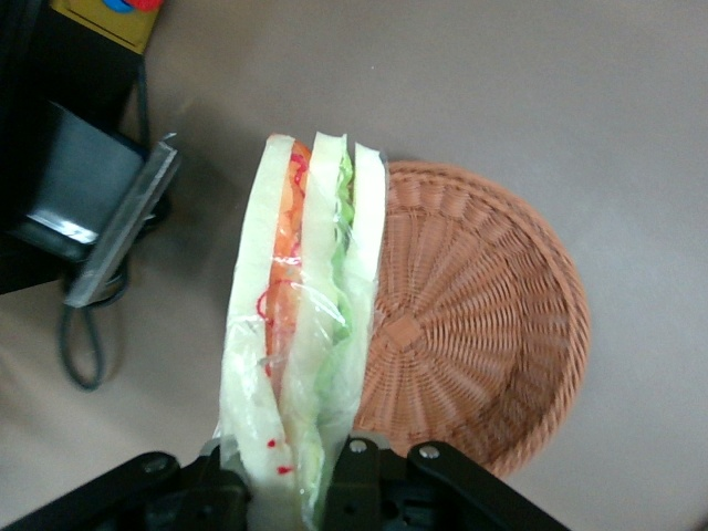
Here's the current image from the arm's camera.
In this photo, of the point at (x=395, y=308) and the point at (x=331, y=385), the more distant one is the point at (x=395, y=308).
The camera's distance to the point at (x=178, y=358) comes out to 44 centimetres.
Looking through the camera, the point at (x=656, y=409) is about 40 centimetres away.
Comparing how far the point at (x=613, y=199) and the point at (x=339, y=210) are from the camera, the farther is the point at (x=613, y=199).
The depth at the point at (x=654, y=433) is 41 centimetres.
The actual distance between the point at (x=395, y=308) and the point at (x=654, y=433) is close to 28 centimetres.
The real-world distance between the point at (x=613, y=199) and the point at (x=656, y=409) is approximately 20 centimetres.
